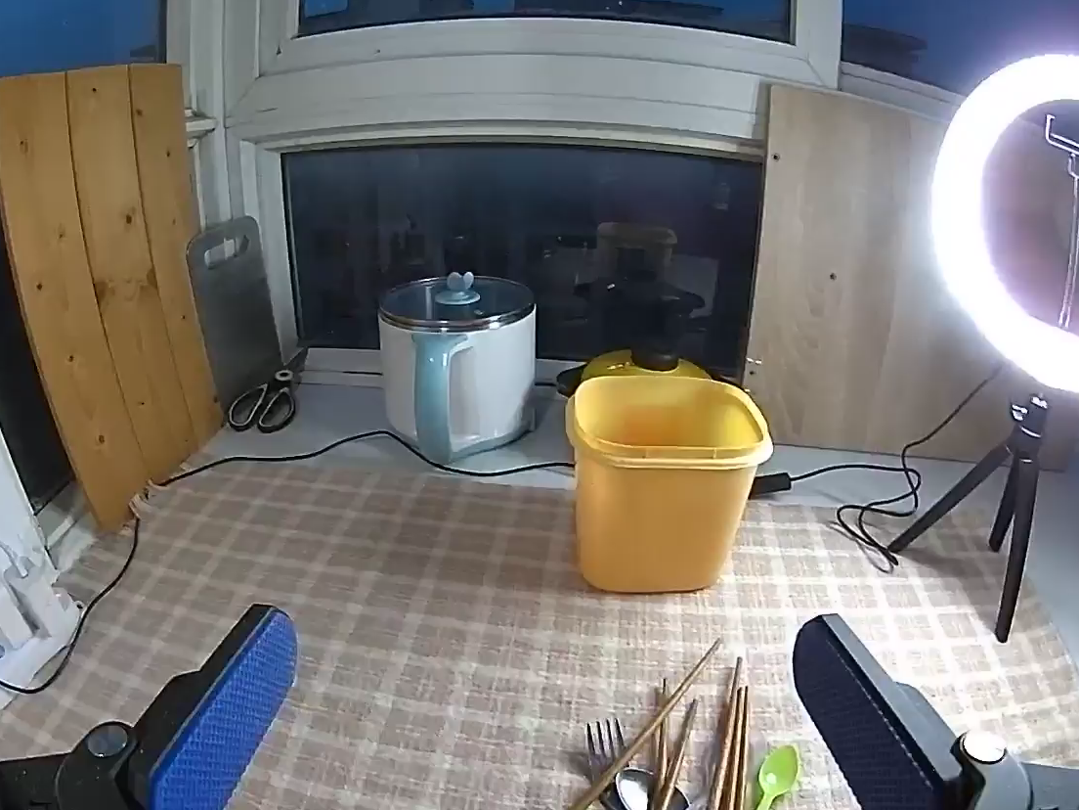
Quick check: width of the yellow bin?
4.9 inches
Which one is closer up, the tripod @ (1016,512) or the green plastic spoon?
the green plastic spoon
